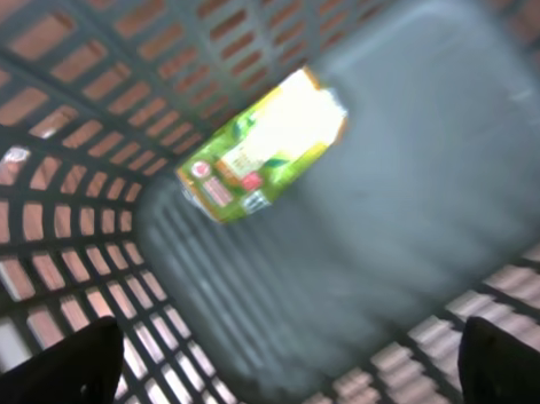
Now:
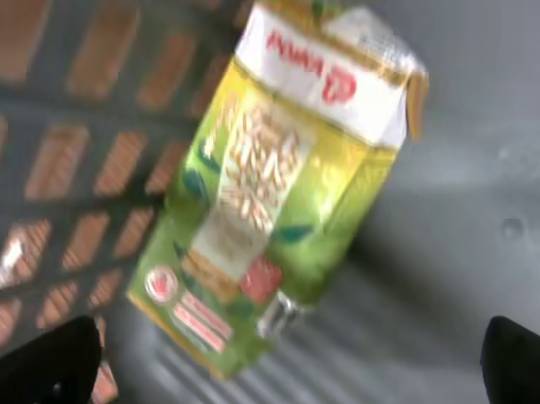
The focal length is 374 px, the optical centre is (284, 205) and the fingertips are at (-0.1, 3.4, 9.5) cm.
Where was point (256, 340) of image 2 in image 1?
[241, 208]
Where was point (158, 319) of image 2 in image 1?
[192, 185]
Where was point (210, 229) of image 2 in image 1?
[235, 152]
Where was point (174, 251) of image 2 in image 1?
[213, 157]
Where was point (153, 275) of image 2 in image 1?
[198, 164]
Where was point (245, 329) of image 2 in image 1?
[238, 200]
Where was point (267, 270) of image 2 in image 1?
[257, 178]
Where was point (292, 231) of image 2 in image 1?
[278, 162]
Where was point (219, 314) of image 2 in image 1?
[227, 190]
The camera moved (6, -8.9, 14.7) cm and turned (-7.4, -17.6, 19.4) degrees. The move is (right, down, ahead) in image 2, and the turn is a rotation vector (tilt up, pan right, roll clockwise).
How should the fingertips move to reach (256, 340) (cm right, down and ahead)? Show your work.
In image 1: (241, 208)
Lens distortion: small
With the camera's turn undone = (241, 208) rotated by (7.4, 17.6, -19.4) degrees = (350, 155)
Shift in y = 155 - 340 = -185 px
Pixels from centre = 155 - 205 = -50 px
Depth = (focal length · move down - pixels from centre · move ahead) / shift = (374 · (-8.9) - (-50) · 14.7) / (-185) = (-3328.6 - (-735)) / (-185) = -2593.6 / (-185) = 14.0 cm
Right of the camera = (x - centre x) · depth / focal length = (256 - 284) · 14.0 / 374 = -1.0 cm
Down from the camera = (y - centre y) · depth / focal length = (340 - 205) · 14.0 / 374 = 5.1 cm
Offset = (right, down, depth) - fingertips = (-1.0, 5.1, 14.0) - (-0.1, 3.4, 9.5) = (-0.9, 1.7, 4.5) cm
Would closing now pinch that exact spot? no
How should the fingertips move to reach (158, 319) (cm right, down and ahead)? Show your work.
In image 1: (192, 185)
Lens distortion: small
With the camera's turn undone = (192, 185) rotated by (7.4, 17.6, -19.4) degrees = (297, 150)
Shift in y = 150 - 319 = -169 px
Pixels from centre = 150 - 205 = -55 px
Depth = (focal length · move down - pixels from centre · move ahead) / shift = (374 · (-8.9) - (-55) · 14.7) / (-169) = (-3328.6 - (-808.5)) / (-169) = -2520.1 / (-169) = 14.9 cm
Right of the camera = (x - centre x) · depth / focal length = (158 - 284) · 14.9 / 374 = -5.0 cm
Down from the camera = (y - centre y) · depth / focal length = (319 - 205) · 14.9 / 374 = 4.5 cm
Offset = (right, down, depth) - fingertips = (-5.0, 4.5, 14.9) - (-0.1, 3.4, 9.5) = (-4.9, 1.1, 5.4) cm
Would closing now pinch that exact spot? no
